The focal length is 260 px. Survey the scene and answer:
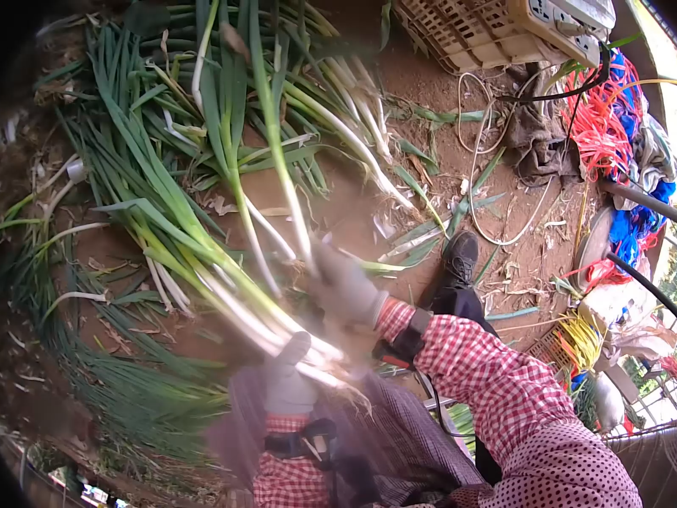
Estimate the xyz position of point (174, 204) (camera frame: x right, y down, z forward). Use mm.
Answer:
(-229, -72, 306)

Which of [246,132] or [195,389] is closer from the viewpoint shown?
[246,132]

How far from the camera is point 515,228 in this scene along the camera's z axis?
643mm

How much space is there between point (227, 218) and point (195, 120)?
22.0 cm

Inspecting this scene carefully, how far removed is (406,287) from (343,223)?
0.239m

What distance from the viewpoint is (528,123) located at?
46.5cm

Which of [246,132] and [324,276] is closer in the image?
[324,276]

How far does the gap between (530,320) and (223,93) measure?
1.278 m

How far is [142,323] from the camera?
59.9 centimetres

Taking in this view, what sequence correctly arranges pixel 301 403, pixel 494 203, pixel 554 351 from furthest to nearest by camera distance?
1. pixel 554 351
2. pixel 494 203
3. pixel 301 403

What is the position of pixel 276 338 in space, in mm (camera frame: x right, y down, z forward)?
(-82, 109, 318)

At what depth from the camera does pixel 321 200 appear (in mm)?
538

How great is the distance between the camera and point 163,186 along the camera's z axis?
0.302 metres

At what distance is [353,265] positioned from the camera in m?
0.347

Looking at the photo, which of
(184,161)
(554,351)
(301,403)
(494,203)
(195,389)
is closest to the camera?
(301,403)

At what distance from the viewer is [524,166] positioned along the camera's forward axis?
1.794 feet

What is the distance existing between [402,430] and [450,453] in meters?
0.092

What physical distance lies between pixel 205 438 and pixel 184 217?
1.061m

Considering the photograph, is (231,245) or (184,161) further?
(231,245)

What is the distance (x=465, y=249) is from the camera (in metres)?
0.595

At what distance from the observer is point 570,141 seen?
463 mm

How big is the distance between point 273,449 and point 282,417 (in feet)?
0.163

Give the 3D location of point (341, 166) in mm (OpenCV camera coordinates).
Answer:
(5, -177, 508)
